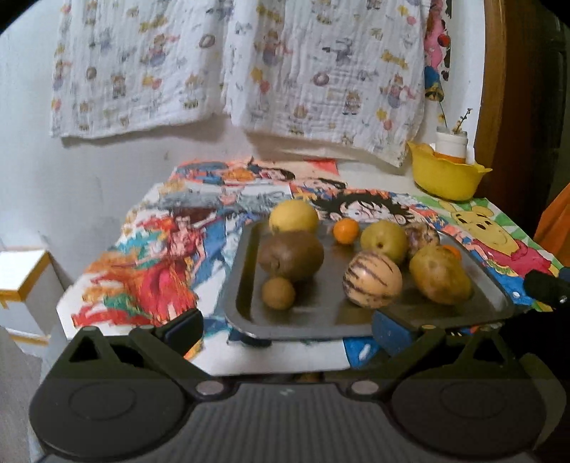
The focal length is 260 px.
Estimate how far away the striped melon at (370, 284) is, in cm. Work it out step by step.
Actual span ≈ 4.8 cm
Endpoints: (359, 306), (386, 256)
Span in pixels = √((386 - 359)² + (306 - 256)²) = 57 px
Depth = focal length × actual span / span in pixels = 260 × 4.8 / 57 = 21.9 cm
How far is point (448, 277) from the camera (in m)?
0.21
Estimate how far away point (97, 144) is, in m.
0.51
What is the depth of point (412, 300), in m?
0.24
